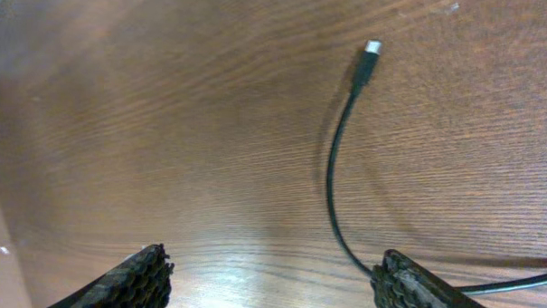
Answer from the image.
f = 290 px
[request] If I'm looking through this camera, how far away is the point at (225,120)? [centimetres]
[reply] Around 24.9 centimetres.
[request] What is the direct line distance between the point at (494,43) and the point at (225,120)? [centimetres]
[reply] roughly 18.5 centimetres
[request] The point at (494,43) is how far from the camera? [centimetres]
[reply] Depth: 14.3 centimetres.
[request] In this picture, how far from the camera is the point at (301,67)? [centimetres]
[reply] It's roughly 20.2 centimetres from the lens.
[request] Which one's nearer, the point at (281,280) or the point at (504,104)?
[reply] The point at (504,104) is nearer.
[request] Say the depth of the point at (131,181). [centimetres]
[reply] I'd say 35.0 centimetres.
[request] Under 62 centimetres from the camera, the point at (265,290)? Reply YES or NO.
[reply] YES.
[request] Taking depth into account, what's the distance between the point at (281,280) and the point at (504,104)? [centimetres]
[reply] It's about 19.9 centimetres.
